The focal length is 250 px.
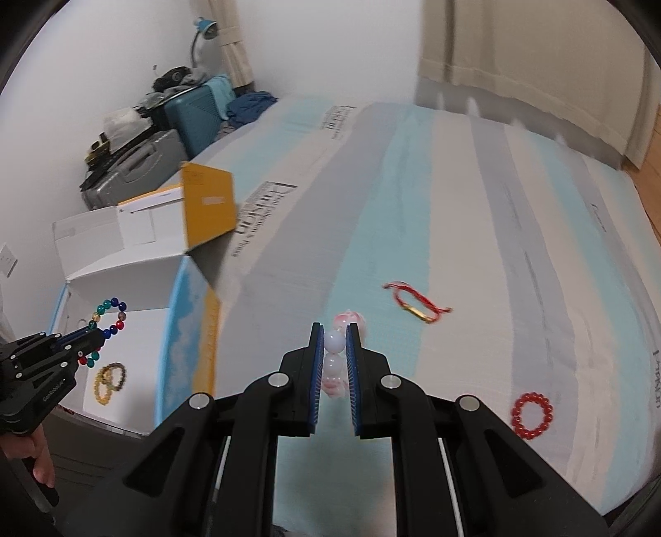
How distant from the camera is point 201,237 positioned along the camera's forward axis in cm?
33.8

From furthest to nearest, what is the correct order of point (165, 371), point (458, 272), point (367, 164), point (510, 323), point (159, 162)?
point (159, 162)
point (367, 164)
point (458, 272)
point (510, 323)
point (165, 371)

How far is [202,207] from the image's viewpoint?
33.9 cm

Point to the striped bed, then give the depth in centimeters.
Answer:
(455, 207), 52.3 centimeters

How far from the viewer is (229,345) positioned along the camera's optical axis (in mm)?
341

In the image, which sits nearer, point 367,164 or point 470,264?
point 470,264

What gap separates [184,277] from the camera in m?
0.280

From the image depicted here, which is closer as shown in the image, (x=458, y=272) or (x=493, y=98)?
(x=458, y=272)

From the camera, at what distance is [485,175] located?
612 millimetres

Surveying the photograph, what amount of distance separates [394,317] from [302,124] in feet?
2.796

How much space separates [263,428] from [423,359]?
30.3cm

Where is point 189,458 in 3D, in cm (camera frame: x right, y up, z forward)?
(-3.4, -4.4, 3.9)

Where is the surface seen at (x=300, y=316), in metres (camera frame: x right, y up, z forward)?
(-0.055, -0.069, 0.366)

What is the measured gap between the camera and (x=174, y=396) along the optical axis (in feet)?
0.671

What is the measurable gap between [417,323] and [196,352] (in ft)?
0.998

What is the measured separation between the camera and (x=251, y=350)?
33.4 cm

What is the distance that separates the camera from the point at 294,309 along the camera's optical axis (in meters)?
0.374

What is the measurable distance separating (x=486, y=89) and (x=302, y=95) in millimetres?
847
